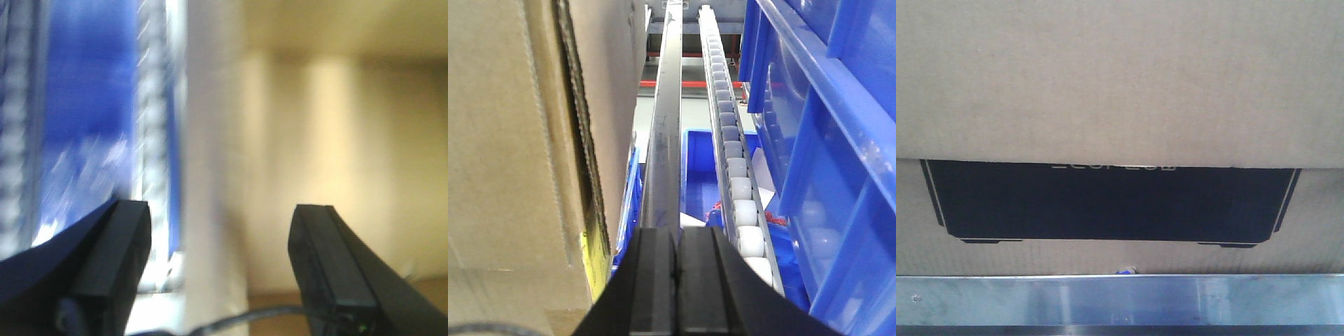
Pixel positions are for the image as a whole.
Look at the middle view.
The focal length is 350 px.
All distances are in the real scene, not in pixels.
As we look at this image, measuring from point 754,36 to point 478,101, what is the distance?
17.91 inches

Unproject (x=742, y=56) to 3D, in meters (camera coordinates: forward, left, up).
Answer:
(0.598, -0.122, 0.175)

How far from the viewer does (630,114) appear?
0.308 m

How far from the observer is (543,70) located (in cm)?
12.6

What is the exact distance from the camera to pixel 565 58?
0.136 meters

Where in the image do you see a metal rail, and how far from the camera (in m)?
[664, 140], 0.411 m

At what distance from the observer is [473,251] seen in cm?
16.4

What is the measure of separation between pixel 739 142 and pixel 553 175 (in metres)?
0.354

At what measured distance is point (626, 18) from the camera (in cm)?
27.6

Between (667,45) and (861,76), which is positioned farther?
(667,45)

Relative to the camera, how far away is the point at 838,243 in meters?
0.226

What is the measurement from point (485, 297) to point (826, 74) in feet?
0.766

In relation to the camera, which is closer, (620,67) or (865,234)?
(865,234)

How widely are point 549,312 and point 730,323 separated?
16.4 centimetres

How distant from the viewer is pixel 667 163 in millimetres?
373

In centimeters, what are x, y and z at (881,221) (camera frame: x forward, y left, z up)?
(18.5, -11.1, -3.4)

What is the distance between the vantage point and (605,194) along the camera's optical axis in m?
0.191

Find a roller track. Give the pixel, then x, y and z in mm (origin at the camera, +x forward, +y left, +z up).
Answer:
(731,161), at (436, -76, -5)

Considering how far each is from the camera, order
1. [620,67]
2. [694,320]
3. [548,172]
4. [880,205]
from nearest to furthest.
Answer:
[694,320] → [548,172] → [880,205] → [620,67]
